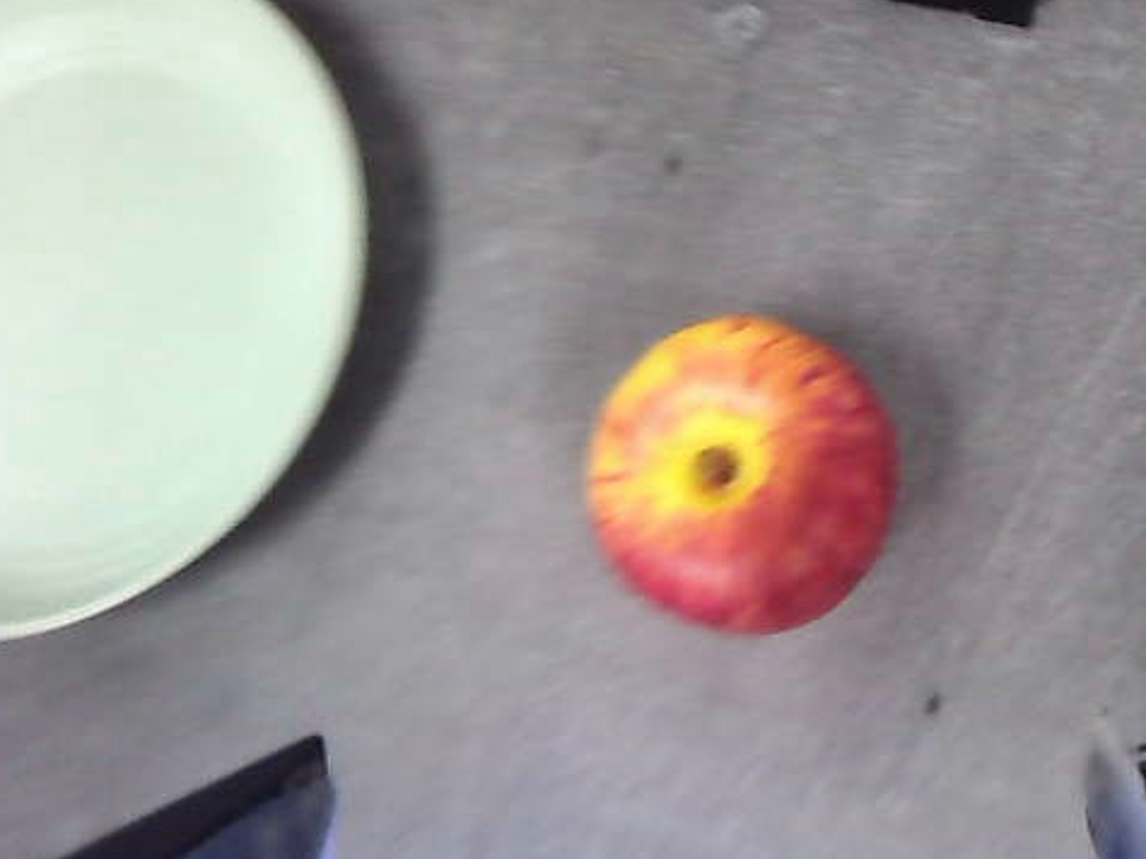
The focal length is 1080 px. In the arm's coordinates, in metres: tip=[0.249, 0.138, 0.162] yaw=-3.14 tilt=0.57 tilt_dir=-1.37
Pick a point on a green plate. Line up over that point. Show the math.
Green plate: at (153, 187)
Where the gripper would land: (785, 769)
Gap right in the image ≈ -0.188 m
Gap up in the image ≈ 0.167 m
Image right, in the arm's axes = (cos(yaw), sin(yaw)) = (cos(-3.14), sin(-3.14)) = (-1.000, -0.002)
Image up, in the arm's axes = (-sin(yaw), cos(yaw)) = (0.002, -1.000)
Move = gap right * image right + gap up * image up = -0.188 * (-1.000, -0.002) + 0.167 * (0.002, -1.000) = (0.188, -0.167) m
Goal = tip + move = (0.249, 0.138) + (0.188, -0.167) = (0.437, -0.029) m
Length of the move = sqrt(0.188^2 + (-0.167)^2) = 0.251 m
Already lined up (within 0.02 m)? 0.251 >= 0.02, so no
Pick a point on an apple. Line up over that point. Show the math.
Apple: at (741, 466)
Where the gripper would land: (785, 769)
Gap right in the image ≈ -0.006 m
Gap up in the image ≈ 0.063 m
Image right, in the arm's axes = (cos(yaw), sin(yaw)) = (cos(-3.14), sin(-3.14)) = (-1.000, -0.002)
Image up, in the arm's axes = (-sin(yaw), cos(yaw)) = (0.002, -1.000)
Move = gap right * image right + gap up * image up = -0.006 * (-1.000, -0.002) + 0.063 * (0.002, -1.000) = (0.006, -0.063) m
Goal = tip + move = (0.249, 0.138) + (0.006, -0.063) = (0.255, 0.075) m
Length of the move = sqrt(0.006^2 + (-0.063)^2) = 0.063 m
Already lined up (within 0.02 m)? 0.063 >= 0.02, so no
